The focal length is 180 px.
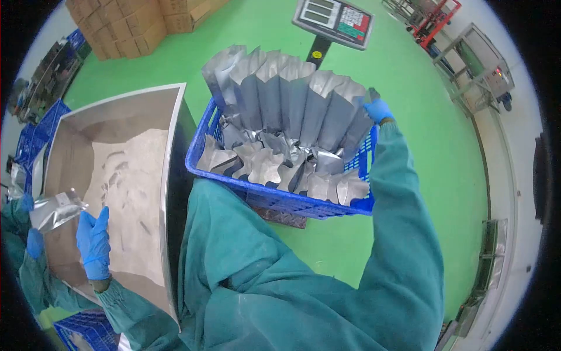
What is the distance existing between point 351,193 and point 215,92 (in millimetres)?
648

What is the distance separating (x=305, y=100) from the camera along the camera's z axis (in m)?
0.494

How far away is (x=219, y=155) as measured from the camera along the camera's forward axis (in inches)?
26.30

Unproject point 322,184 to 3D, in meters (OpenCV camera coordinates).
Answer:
(0.194, 0.021, 0.695)

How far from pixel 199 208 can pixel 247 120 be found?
1.095 feet

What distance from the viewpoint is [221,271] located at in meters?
0.406

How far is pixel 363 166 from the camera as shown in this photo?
638mm

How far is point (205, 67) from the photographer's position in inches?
16.16

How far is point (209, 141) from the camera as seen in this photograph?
548 millimetres

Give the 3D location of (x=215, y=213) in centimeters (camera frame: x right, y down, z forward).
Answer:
(-13.9, 8.3, 41.0)

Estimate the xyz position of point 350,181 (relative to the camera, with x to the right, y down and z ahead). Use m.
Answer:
(0.331, 0.010, 0.723)

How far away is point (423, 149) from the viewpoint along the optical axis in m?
1.173

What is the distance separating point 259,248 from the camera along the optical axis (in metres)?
0.424

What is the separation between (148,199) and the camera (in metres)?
0.767
